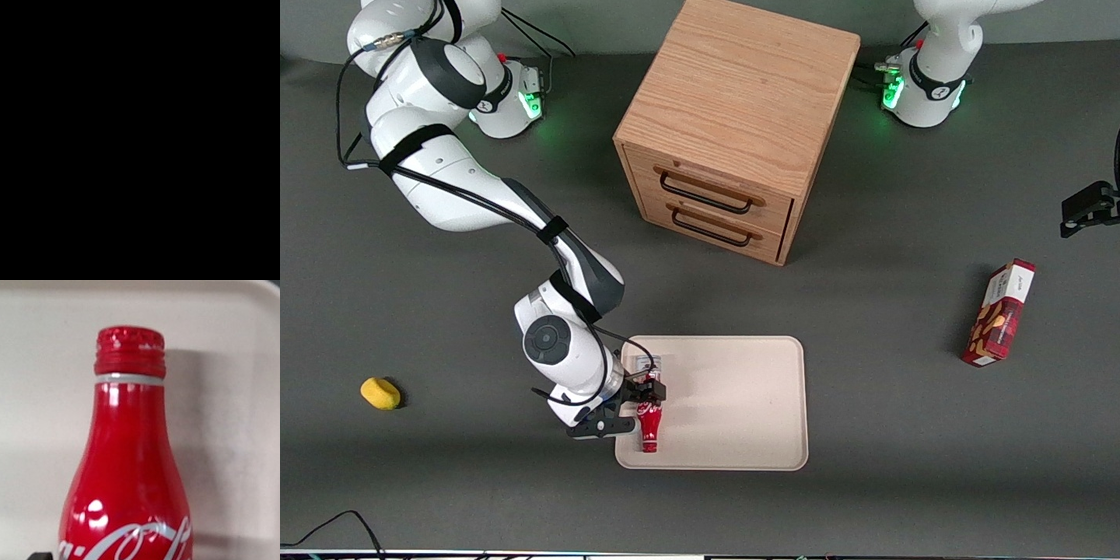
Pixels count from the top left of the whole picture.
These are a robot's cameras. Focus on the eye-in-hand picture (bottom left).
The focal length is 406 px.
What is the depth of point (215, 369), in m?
0.187
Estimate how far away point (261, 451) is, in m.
0.181
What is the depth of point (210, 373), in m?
0.187
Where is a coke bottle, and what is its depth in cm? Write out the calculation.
Position in the image: (125, 515)
Edge pixels: (67, 498), (186, 498)
Size in pixels = 186 - 67 = 119 px
Actual size ≈ 4.2 cm
Distance = focal length * actual size / size in pixels = 406 * 4.2 / 119 = 14.3 cm
